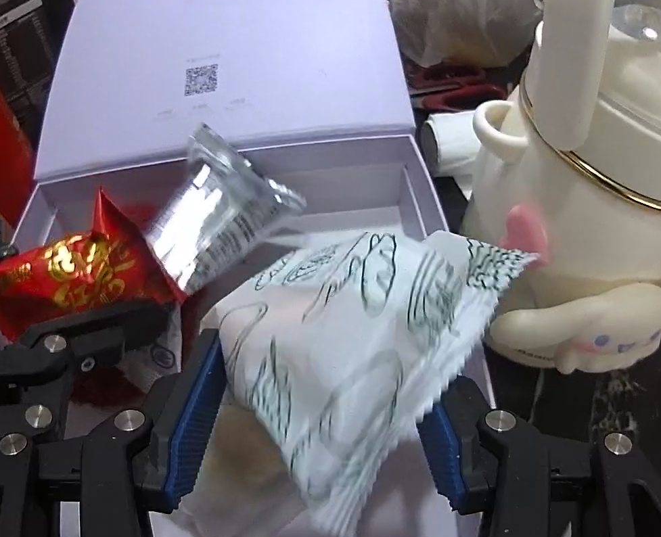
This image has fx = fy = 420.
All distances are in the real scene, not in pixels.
Input: How far do you reckon point x=109, y=33 is from point x=353, y=417?
Output: 27.0 centimetres.
Input: Work out whether point x=4, y=429 or point x=245, y=63 is the more distant one.
Output: Point x=245, y=63.
Input: Could you estimate how far point x=155, y=80 is from the camera?
Output: 20.6 centimetres.
Input: What's the range from the camera to point x=158, y=263?
Output: 14.3 centimetres.
